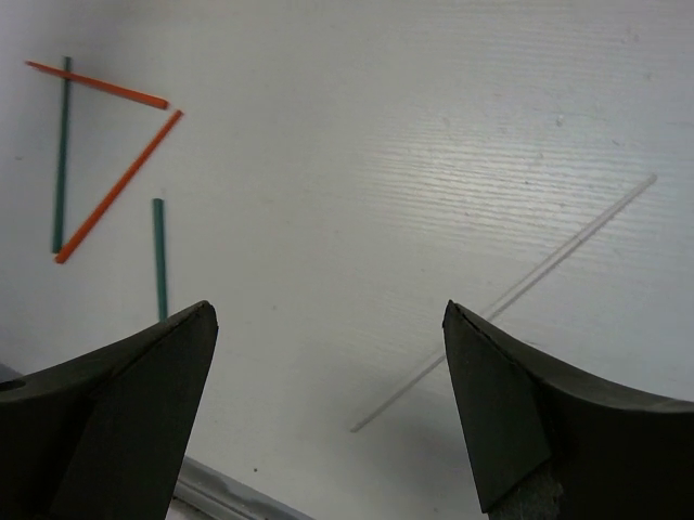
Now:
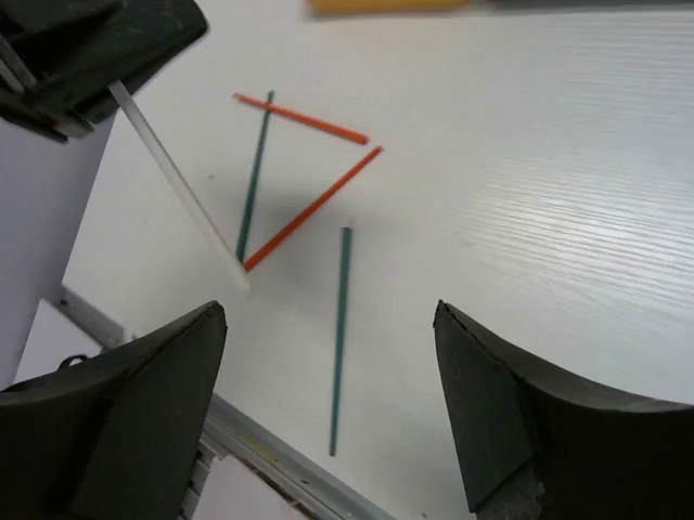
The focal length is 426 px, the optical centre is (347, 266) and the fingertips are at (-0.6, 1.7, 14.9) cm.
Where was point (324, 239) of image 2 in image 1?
[138, 214]
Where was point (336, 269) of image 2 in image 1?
[152, 242]
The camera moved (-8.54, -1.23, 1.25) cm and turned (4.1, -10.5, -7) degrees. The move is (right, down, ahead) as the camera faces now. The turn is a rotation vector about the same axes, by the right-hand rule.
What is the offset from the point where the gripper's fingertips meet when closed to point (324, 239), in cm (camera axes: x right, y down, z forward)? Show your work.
Same point in image 1: (138, 214)
Lens distortion: small
Without the rotation = (138, 214) rotated by (-4.1, 10.5, 7) degrees = (234, 229)
Shift in x = 234 − 324 = -90 px
Pixels from centre = 234 − 347 = -113 px
Depth = (focal length × move right − pixels from centre × move ahead) ÷ shift = (426 × (-8.54) − (-113) × 1.25) ÷ (-90) = (-3638.04 − (-141.25)) ÷ (-90) = -3496.79 ÷ (-90) = 38.9 cm
Right of the camera = (x − centre x) × depth ÷ focal length = (324 − 347) × 38.9 ÷ 426 = -2.1 cm
Down from the camera = (y − centre y) × depth ÷ focal length = (239 − 266) × 38.9 ÷ 426 = -2.5 cm
From the fingertips = (right, down, depth) − fingertips = (-2.1, -2.5, 38.9) − (-0.6, 1.7, 14.9) = (-1.5, -4.2, 24.0) cm
Would the fingertips close on that exact spot? no
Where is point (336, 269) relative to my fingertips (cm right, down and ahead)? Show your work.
Same point in image 1: (152, 242)
Lens distortion: small
Without the rotation = (152, 242) rotated by (-4.1, 10.5, 7) degrees = (243, 256)
Shift in x = 243 − 336 = -93 px
Pixels from centre = 243 − 347 = -104 px
Depth = (focal length × move right − pixels from centre × move ahead) ÷ shift = (426 × (-8.54) − (-104) × 1.25) ÷ (-93) = (-3638.04 − (-130)) ÷ (-93) = -3508.04 ÷ (-93) = 37.7 cm
Right of the camera = (x − centre x) × depth ÷ focal length = (336 − 347) × 37.7 ÷ 426 = -1.0 cm
Down from the camera = (y − centre y) × depth ÷ focal length = (269 − 266) × 37.7 ÷ 426 = 0.3 cm
From the fingertips = (right, down, depth) − fingertips = (-1.0, 0.3, 37.7) − (-0.6, 1.7, 14.9) = (-0.4, -1.4, 22.8) cm
Would the fingertips close on that exact spot? no
